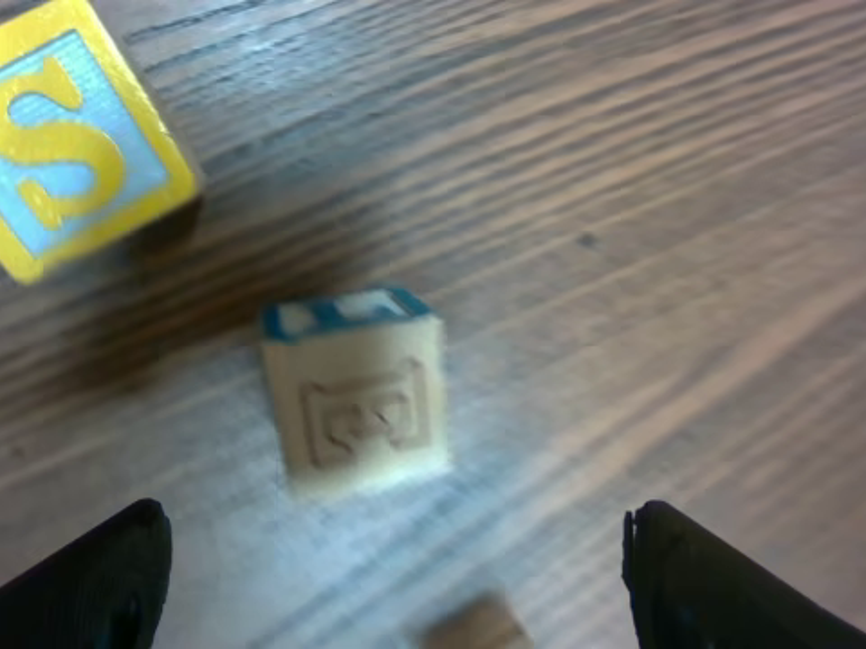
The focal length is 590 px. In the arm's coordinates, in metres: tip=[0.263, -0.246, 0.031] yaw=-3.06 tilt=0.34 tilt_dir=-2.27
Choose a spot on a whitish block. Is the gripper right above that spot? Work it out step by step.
Whitish block: pixel (350, 350)
Where the gripper would land: (374, 506)
Gap right in the image ≈ -0.005 m
Gap up in the image ≈ 0.029 m
Image right, in the arm's axes = (cos(yaw), sin(yaw)) = (cos(-3.06), sin(-3.06)) = (-0.997, -0.082)
Image up, in the arm's axes = (-sin(yaw), cos(yaw)) = (0.082, -0.997)
Move = gap right × image right + gap up × image up = -0.005 × (-0.997, -0.082) + 0.029 × (0.082, -0.997) = (0.007, -0.029) m
Goal = tip + move = (0.263, -0.246) + (0.007, -0.029) = (0.270, -0.275) m
Distance to move = √(0.007² + (-0.029)²) = 0.030 m
Lined up (within 0.02 m)? 0.030 ≥ 0.02, so no
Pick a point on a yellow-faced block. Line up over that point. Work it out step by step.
Yellow-faced block: pixel (22, 114)
Where the gripper would land: (374, 506)
Gap right in the image ≈ -0.049 m
Gap up in the image ≈ 0.064 m
Image right, in the arm's axes = (cos(yaw), sin(yaw)) = (cos(-3.06), sin(-3.06)) = (-0.997, -0.082)
Image up, in the arm's axes = (-sin(yaw), cos(yaw)) = (0.082, -0.997)
Move = gap right × image right + gap up × image up = -0.049 × (-0.997, -0.082) + 0.064 × (0.082, -0.997) = (0.054, -0.060) m
Goal = tip + move = (0.263, -0.246) + (0.054, -0.060) = (0.317, -0.306) m
Distance to move = √(0.054² + (-0.060)²) = 0.081 m
Lined up to begin with (within 0.02 m)? 0.081 ≥ 0.02, so no
